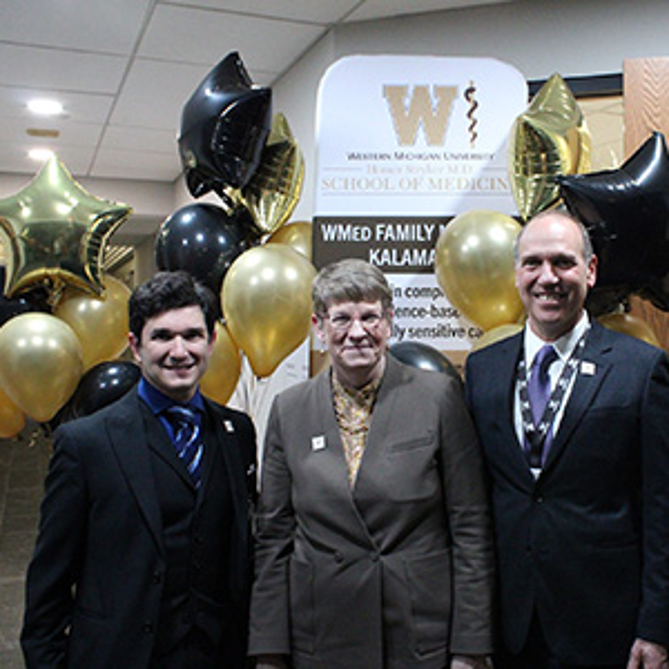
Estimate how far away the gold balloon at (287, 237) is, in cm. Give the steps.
Edge pixels: (268, 241), (312, 241)
Real size ≈ 14.6 cm
Size in the image = 312 - 268 = 44 px
Focal length ≈ 740 px
Distance from the camera = focal length · real size / size in the image = 740 · 14.6 / 44 = 245.5 cm
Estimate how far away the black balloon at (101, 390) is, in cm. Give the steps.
Edge pixels: (51, 423), (140, 373)
Real size ≈ 28.6 cm
Size in the image = √((140 - 51)² + (423 - 373)²) = 102 px
Distance from the camera = focal length · real size / size in the image = 740 · 28.6 / 102 = 207.5 cm
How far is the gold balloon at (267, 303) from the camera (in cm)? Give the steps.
Edge pixels: (266, 243), (265, 378)
Real size ≈ 38.3 cm
Size in the image = √((266 - 265)² + (378 - 243)²) = 135 px
Distance from the camera = focal length · real size / size in the image = 740 · 38.3 / 135 = 209.9 cm
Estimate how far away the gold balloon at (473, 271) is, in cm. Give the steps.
Edge pixels: (481, 210), (481, 332)
Real size ≈ 34.1 cm
Size in the image = 332 - 210 = 122 px
Distance from the camera = focal length · real size / size in the image = 740 · 34.1 / 122 = 206.8 cm
